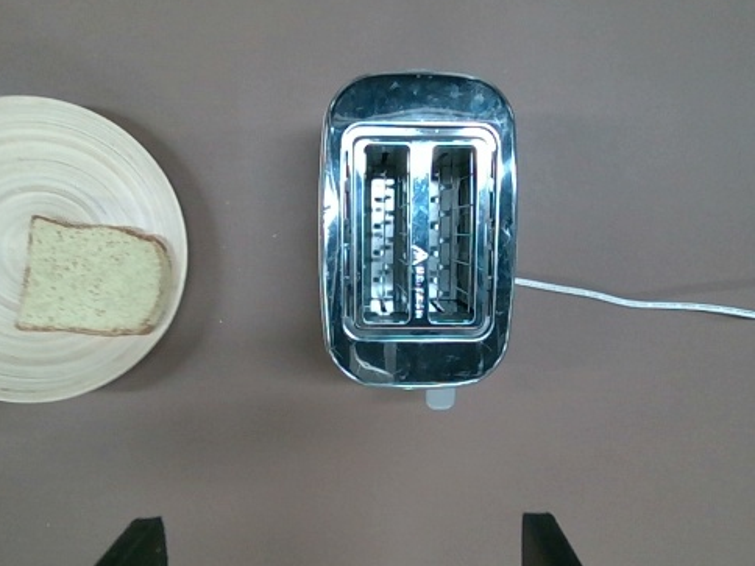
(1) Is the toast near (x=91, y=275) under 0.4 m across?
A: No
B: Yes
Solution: B
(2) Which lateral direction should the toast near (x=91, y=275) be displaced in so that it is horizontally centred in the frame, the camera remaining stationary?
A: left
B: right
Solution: B
